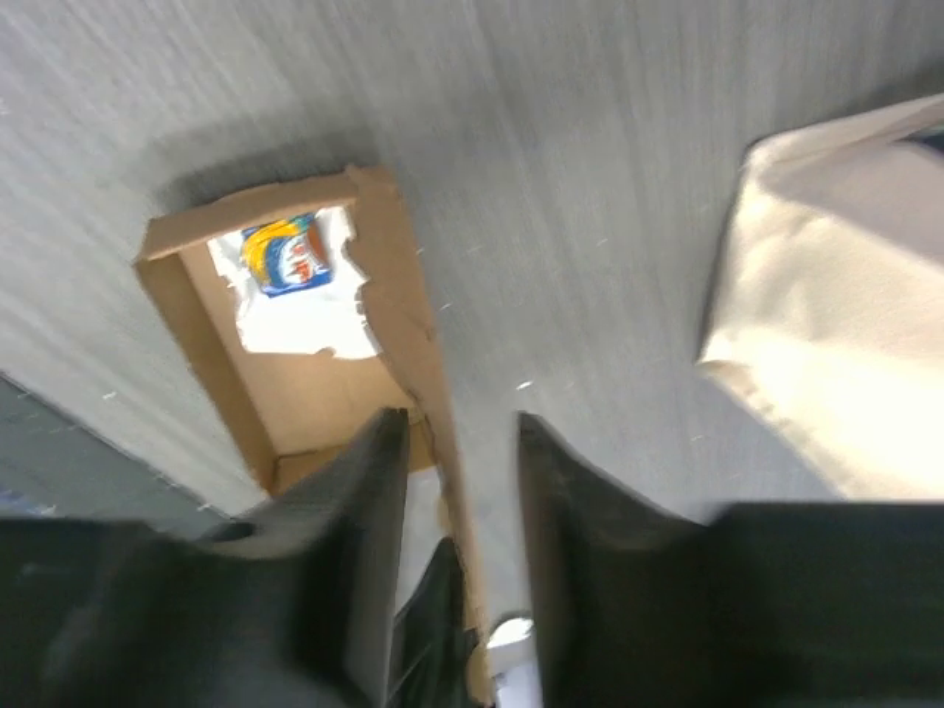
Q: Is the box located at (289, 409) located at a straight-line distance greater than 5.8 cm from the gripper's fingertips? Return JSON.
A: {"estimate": true}
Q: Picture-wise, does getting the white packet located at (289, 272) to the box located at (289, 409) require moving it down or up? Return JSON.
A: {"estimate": "down"}
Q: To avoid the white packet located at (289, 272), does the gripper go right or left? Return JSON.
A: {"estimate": "right"}
